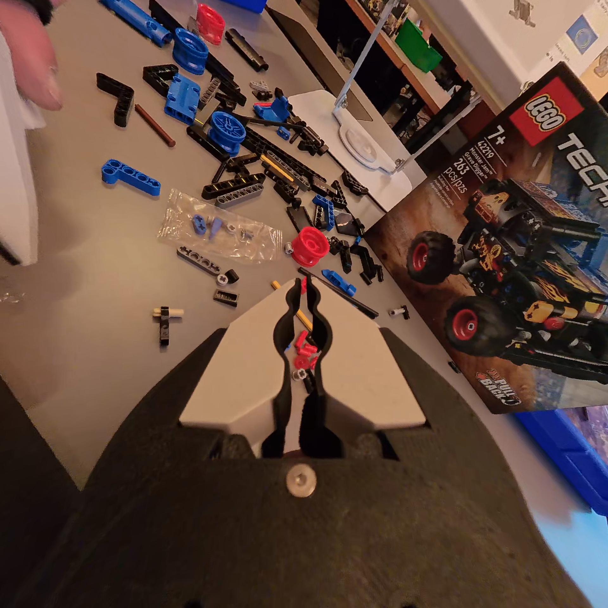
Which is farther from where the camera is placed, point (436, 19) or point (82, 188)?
point (436, 19)

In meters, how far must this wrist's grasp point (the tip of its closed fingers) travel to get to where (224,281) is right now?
0.06

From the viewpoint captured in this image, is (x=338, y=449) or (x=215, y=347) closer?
(x=215, y=347)

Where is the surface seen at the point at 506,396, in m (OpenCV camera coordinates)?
(0.220, 0.100, 0.278)

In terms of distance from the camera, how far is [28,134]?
15.3 cm

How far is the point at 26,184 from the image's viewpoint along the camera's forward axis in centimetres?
7.9

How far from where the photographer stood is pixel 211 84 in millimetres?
258

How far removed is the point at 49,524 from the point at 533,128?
34.4 centimetres

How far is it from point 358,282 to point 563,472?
358mm

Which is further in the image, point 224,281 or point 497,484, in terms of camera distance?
point 224,281

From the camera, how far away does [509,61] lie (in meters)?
0.25

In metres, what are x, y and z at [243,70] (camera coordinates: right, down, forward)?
(-0.076, -0.293, 0.320)

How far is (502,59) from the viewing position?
252 millimetres

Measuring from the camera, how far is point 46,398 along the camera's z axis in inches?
4.38

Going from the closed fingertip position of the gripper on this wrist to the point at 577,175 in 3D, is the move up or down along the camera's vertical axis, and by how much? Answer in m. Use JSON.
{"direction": "up", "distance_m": 0.078}

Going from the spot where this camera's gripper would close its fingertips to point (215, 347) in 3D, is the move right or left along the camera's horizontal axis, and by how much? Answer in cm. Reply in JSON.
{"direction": "left", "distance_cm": 3.0}

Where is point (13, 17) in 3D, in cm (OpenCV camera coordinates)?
(-9.2, -9.0, 8.0)

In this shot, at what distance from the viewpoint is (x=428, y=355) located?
278 mm

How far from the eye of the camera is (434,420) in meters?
0.06

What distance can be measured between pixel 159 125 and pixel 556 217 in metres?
0.33

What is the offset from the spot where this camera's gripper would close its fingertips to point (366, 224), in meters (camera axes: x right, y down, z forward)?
(0.079, -0.087, 0.174)

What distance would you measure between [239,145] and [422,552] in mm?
287

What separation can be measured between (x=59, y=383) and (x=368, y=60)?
218.5 centimetres

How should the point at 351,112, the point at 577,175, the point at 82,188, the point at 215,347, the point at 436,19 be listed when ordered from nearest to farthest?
the point at 215,347
the point at 82,188
the point at 577,175
the point at 436,19
the point at 351,112

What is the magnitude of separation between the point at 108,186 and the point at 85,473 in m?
0.16

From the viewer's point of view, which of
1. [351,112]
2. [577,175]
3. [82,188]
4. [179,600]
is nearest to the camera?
[179,600]

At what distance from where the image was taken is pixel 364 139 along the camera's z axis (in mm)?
414
